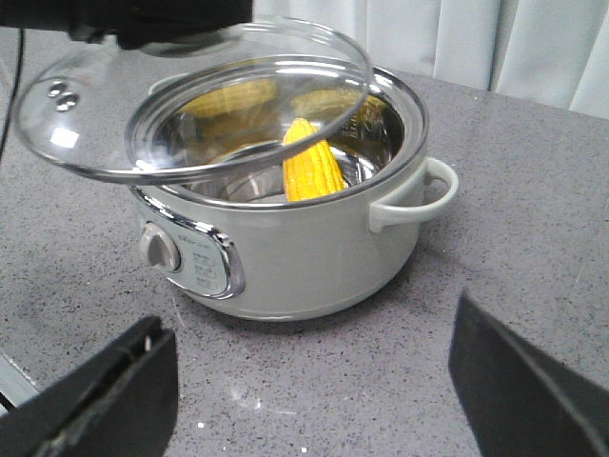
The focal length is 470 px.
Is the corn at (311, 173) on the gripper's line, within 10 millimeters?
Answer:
No
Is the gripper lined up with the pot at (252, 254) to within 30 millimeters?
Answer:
No
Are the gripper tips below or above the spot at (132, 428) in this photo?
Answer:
Above
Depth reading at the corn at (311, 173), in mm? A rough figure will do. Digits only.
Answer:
384
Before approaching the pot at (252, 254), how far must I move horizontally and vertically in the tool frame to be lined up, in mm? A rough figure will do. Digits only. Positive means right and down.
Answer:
-37, 61
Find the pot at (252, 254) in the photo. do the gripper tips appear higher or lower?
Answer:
Lower
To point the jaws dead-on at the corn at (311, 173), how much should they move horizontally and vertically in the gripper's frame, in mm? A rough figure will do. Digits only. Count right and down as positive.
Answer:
3, 30
